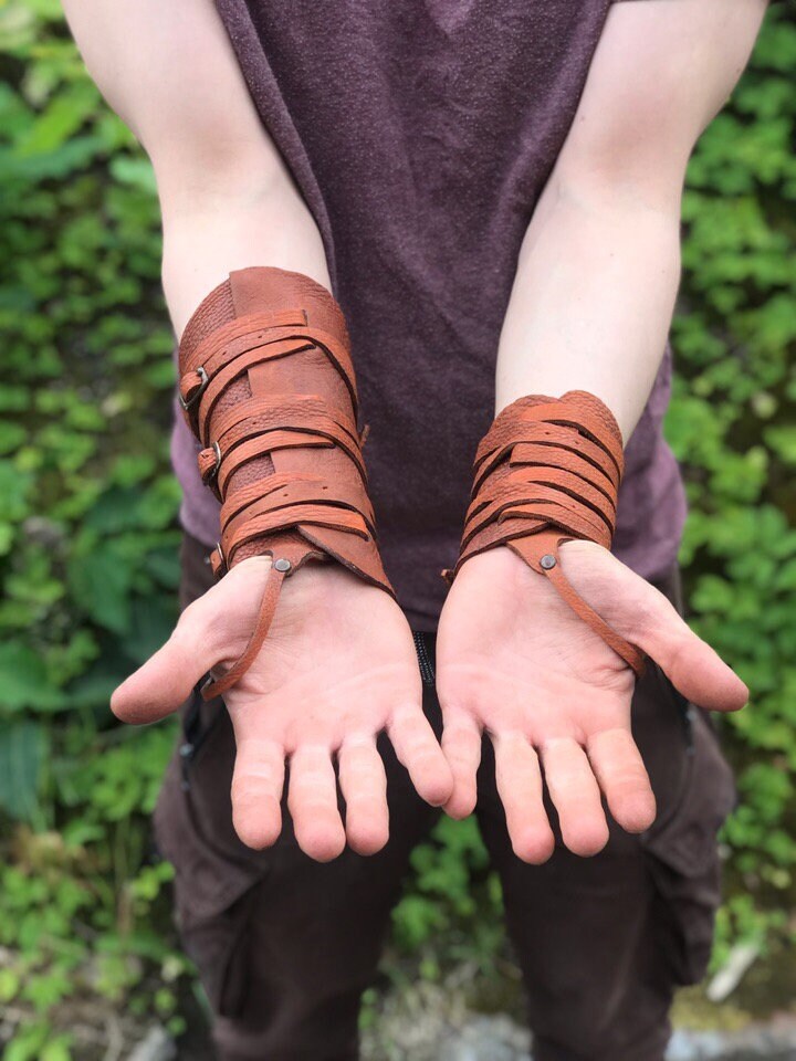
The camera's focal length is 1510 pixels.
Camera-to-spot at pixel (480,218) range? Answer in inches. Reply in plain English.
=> That's 34.7 inches.
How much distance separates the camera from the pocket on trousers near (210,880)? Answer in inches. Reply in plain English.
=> Approximately 37.5 inches.
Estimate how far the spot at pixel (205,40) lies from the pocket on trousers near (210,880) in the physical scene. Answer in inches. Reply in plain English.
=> Approximately 19.9 inches.
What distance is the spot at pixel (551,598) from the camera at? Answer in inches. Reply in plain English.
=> Approximately 32.3 inches.
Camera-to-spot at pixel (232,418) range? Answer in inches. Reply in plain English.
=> Maybe 32.9 inches.
